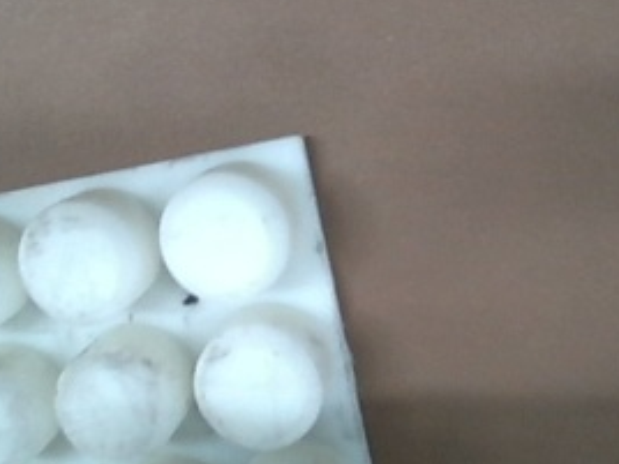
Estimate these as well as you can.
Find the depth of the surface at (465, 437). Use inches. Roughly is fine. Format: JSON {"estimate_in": 8}
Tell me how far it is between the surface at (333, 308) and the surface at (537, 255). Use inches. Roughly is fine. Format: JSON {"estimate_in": 2}
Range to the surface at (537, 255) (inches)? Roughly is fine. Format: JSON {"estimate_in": 7}
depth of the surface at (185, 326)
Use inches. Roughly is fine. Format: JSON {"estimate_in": 8}
